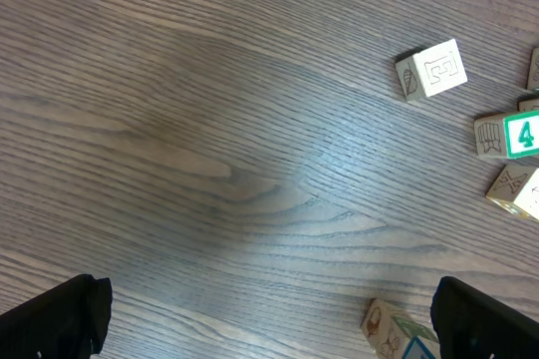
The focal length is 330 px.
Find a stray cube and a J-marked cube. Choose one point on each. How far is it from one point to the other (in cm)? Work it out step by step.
Stray cube: at (510, 133), depth: about 22.3 cm
J-marked cube: at (430, 71), depth: about 21.6 cm
Gap across the image: about 7.2 cm
Depth gap = 22.3 - 21.6 = 0.7 cm
Total distance = sqrt(gap across the image^2 + depth gap^2) = sqrt(7.2^2 + 0.7^2) = 7.2 cm
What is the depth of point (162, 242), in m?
0.257
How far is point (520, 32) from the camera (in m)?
0.246
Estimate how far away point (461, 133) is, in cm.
25.4
